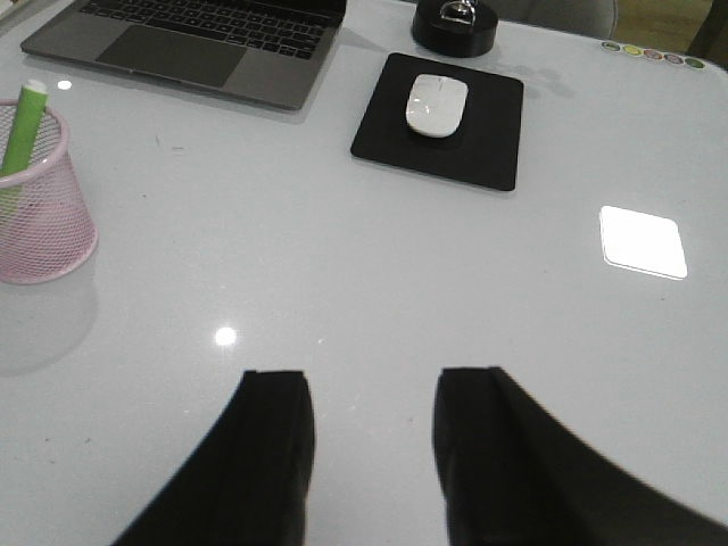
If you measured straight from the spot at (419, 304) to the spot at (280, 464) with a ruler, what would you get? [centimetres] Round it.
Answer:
About 36cm.
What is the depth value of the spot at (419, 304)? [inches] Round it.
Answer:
About 17in.
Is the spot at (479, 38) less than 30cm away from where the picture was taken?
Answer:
No.
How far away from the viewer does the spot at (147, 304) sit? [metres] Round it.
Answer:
About 0.41m.
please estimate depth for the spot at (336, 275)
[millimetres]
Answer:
About 447mm.
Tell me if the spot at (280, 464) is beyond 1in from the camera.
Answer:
Yes.
